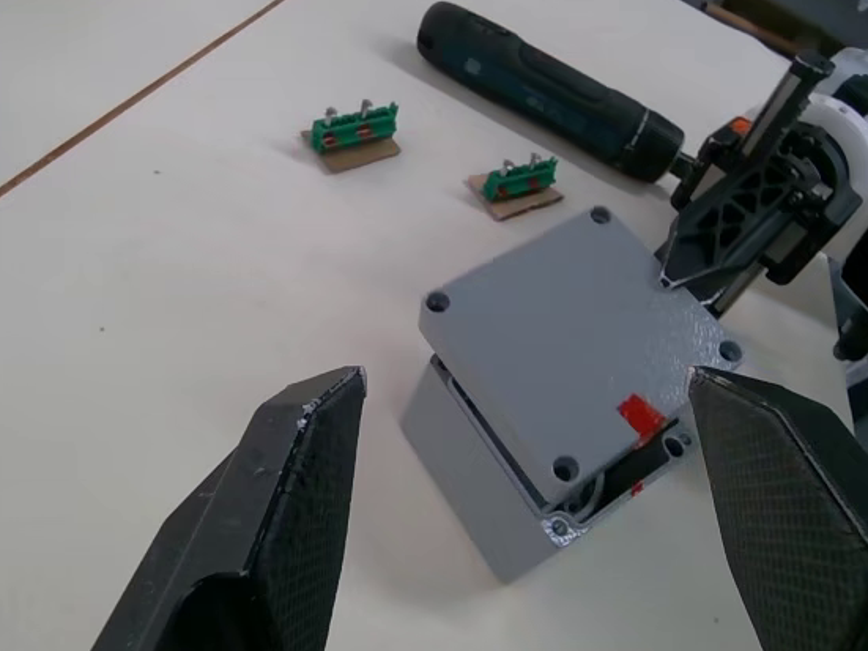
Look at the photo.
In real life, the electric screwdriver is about 6.6 inches long.
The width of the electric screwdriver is 1.4 inches.
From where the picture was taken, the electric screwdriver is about 13.9 inches away.
